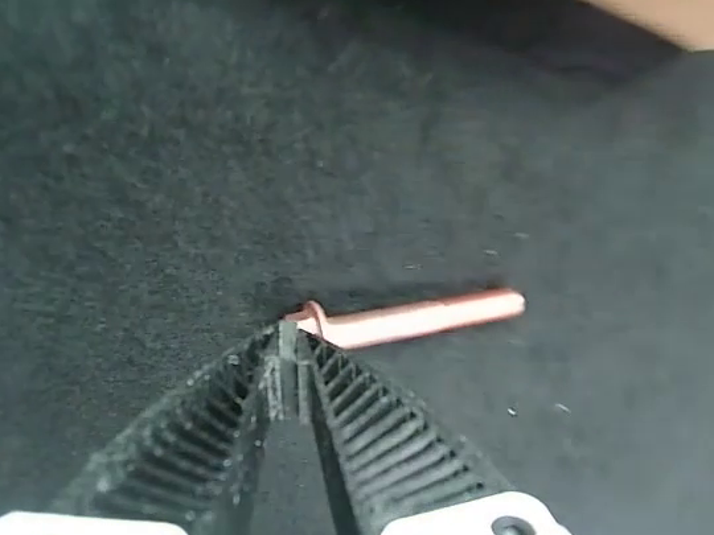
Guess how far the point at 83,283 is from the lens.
It's 13.8 cm away.

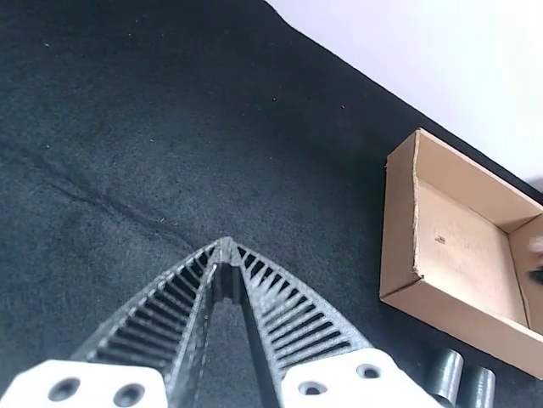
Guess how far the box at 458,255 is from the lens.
It's 32.7 cm away.

